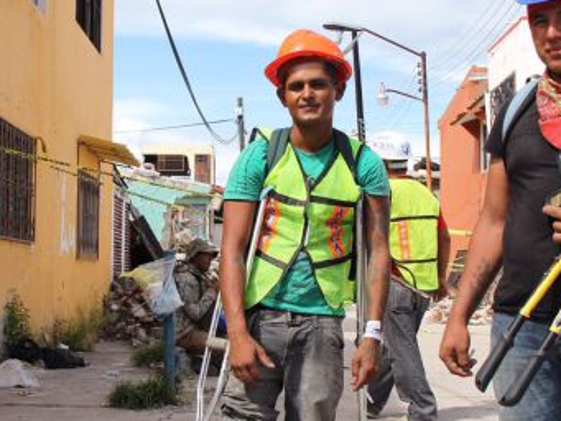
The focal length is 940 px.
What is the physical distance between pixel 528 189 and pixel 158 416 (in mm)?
4713

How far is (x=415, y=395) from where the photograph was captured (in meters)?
6.81

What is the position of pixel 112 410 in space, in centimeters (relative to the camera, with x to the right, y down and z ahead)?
(-131, 156, 720)

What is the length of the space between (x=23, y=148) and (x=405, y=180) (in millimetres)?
5276

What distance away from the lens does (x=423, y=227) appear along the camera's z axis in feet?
22.8

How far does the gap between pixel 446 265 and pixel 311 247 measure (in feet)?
12.3

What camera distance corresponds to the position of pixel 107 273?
16.6 metres

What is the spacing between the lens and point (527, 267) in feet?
9.26

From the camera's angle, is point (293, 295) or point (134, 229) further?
point (134, 229)

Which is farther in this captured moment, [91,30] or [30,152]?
[91,30]

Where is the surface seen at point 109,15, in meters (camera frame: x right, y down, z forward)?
(-3.00, -3.40, 16.52)

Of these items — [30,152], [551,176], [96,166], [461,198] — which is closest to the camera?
[551,176]

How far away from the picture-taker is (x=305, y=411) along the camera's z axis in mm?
3414

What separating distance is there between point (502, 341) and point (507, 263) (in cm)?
26

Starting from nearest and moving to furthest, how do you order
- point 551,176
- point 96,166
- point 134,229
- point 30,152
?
1. point 551,176
2. point 30,152
3. point 96,166
4. point 134,229

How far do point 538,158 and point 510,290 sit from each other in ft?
1.33

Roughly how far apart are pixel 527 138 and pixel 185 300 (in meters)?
6.67

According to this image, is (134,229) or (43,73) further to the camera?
(134,229)

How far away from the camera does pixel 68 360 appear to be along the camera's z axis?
994 centimetres

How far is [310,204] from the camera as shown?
11.5 ft

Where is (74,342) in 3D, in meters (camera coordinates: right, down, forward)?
(-2.66, 1.71, 11.94)

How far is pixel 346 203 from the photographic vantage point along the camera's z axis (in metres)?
3.55

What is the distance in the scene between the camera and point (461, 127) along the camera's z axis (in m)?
31.8
